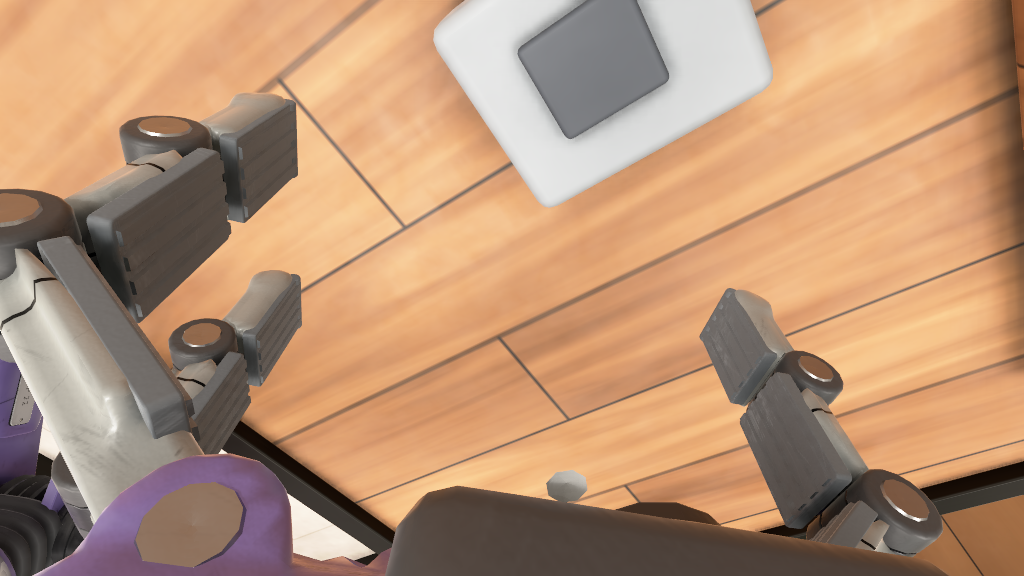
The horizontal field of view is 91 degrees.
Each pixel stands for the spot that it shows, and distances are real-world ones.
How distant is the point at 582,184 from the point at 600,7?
77 mm

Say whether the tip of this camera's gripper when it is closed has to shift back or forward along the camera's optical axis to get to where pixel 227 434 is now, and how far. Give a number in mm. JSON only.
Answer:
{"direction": "back", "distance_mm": 28}

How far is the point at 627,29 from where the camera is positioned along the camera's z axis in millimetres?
200

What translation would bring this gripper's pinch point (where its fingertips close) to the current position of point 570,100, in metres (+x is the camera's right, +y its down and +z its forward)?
(0.024, -0.075, 0.063)

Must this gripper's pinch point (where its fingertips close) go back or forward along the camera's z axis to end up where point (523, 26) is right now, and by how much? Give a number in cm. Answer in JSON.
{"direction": "forward", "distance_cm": 5.3}

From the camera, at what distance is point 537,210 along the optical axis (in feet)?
1.054

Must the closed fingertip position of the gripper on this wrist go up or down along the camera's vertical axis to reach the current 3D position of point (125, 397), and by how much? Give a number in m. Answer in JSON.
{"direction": "down", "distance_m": 0.017}

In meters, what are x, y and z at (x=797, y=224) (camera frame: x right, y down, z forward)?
(0.182, -0.040, 0.321)

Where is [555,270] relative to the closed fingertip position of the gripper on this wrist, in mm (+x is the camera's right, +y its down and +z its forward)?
(29, -7, 193)

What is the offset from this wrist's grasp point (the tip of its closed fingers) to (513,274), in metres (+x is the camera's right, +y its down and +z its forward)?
(0.000, -0.004, 0.196)

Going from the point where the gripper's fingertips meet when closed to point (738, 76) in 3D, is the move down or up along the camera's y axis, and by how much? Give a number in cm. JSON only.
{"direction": "up", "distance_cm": 8.5}

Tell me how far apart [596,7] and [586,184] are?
77 mm

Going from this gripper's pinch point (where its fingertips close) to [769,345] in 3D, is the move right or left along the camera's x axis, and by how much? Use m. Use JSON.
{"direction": "right", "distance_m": 0.067}

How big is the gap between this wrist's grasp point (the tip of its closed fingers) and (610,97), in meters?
0.106

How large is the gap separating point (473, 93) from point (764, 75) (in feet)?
0.411

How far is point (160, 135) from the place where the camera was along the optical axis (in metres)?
0.094

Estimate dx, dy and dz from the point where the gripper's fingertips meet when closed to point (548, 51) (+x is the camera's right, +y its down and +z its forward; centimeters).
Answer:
(1.4, -9.1, 5.2)

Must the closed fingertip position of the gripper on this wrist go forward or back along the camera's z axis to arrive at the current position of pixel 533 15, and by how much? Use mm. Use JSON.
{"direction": "forward", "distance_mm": 51}

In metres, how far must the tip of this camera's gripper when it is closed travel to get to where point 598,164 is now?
0.109

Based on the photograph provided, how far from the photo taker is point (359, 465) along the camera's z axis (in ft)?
1.581
